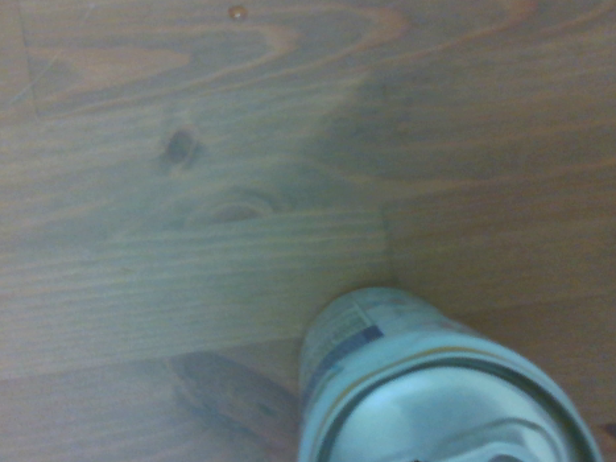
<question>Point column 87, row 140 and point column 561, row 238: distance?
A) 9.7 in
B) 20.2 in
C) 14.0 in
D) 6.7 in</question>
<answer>D) 6.7 in</answer>
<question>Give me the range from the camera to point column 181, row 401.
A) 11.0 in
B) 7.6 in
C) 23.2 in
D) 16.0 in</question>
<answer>A) 11.0 in</answer>
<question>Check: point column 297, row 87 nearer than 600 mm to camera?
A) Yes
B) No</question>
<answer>A) Yes</answer>
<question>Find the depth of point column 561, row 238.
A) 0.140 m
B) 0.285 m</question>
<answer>B) 0.285 m</answer>
